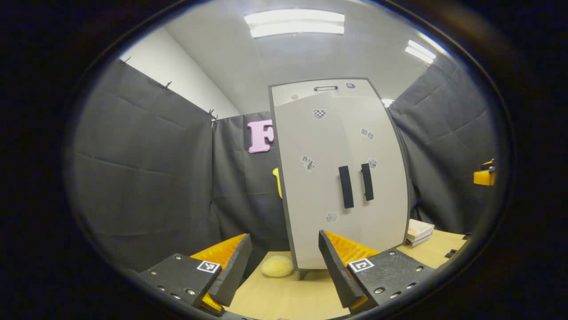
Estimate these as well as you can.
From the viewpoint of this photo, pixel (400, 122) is 43.0 in away.
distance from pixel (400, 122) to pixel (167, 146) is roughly 83.3 in
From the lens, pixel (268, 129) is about 48.3 in away.
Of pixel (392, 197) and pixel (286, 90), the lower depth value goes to pixel (392, 197).
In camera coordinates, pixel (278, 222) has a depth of 38.1 in.
